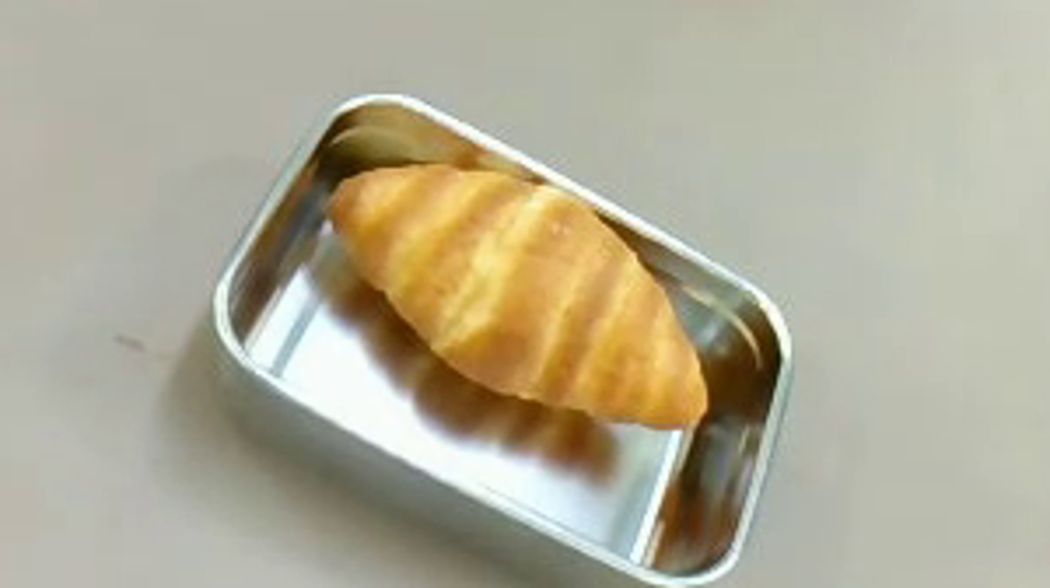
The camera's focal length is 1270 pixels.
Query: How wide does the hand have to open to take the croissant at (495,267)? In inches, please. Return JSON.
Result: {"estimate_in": 2.8}
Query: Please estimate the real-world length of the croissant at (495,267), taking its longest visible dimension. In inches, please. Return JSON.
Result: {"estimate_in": 4.8}
